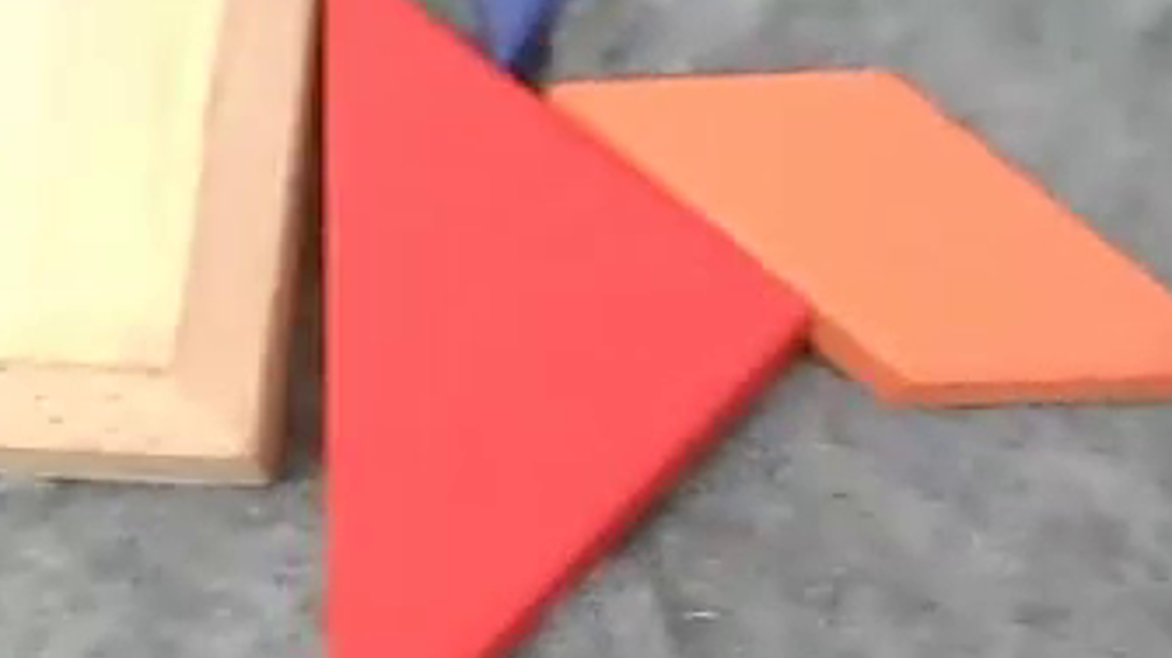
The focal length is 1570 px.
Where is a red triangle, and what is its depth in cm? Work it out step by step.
Pixel: (547, 330)
Endpoints: (331, 362), (786, 358)
Size in the image = √((786 - 331)² + (362 - 358)²) = 455 px
Actual size ≈ 4.6 cm
Distance from the camera = focal length × actual size / size in the image = 1570 × 4.6 / 455 = 15.9 cm
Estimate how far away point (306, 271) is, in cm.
17.3
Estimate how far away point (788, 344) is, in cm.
16.0
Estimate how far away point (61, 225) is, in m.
0.174
